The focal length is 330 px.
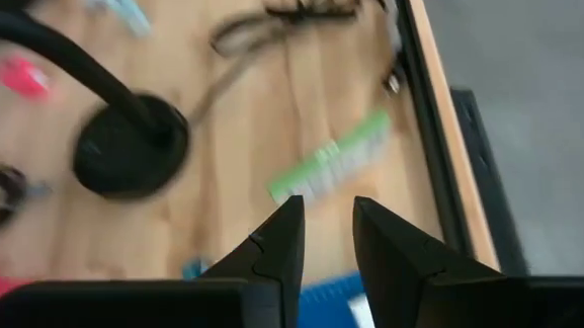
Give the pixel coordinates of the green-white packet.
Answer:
(329, 159)

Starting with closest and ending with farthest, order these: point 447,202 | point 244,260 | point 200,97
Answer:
point 244,260
point 447,202
point 200,97

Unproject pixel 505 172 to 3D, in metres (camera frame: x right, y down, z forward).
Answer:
(0.761, 0.031, 1.139)

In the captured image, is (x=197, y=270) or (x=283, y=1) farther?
(x=283, y=1)

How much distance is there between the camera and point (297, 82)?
39.6cm

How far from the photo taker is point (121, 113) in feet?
1.029

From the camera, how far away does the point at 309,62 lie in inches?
15.89

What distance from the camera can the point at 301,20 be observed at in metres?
0.418

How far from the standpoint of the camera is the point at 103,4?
486 mm

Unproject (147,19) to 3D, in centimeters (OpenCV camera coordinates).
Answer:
(-20.4, -20.4, 46.7)

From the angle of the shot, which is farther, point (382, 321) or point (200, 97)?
point (200, 97)

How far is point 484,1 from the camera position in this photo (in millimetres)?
1428

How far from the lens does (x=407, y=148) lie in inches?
13.63

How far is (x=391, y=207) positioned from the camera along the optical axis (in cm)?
32.7

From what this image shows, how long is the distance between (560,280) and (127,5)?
0.510 metres

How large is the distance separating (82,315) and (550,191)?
1398 mm

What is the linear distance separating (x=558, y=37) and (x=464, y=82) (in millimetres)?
461

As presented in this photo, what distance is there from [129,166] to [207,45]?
19.0 centimetres
